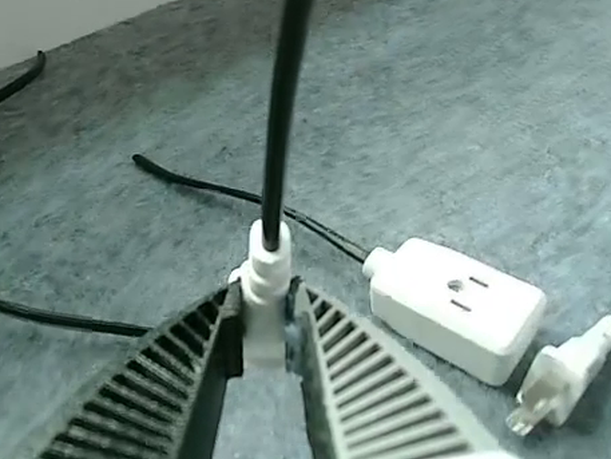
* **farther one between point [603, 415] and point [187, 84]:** point [187, 84]
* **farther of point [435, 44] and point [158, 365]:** point [435, 44]
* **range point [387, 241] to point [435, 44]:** 16.6 centimeters
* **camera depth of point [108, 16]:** 38.8 centimeters
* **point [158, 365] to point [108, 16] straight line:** 34.6 centimeters
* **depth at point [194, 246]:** 24.0 centimeters
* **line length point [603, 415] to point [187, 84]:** 25.1 centimeters
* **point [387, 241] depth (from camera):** 23.8 centimeters
